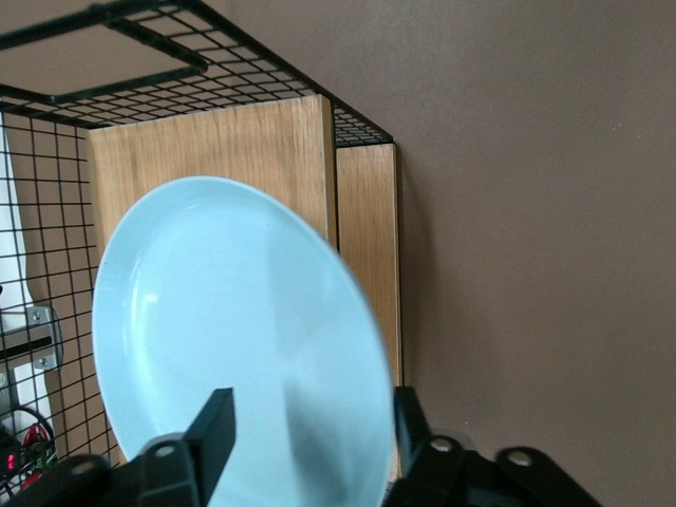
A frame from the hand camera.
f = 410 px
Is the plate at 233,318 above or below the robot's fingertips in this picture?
above

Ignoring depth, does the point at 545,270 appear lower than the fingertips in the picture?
no

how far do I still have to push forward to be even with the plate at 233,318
4.1 centimeters

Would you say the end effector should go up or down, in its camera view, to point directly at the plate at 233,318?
up

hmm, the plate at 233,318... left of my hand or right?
left

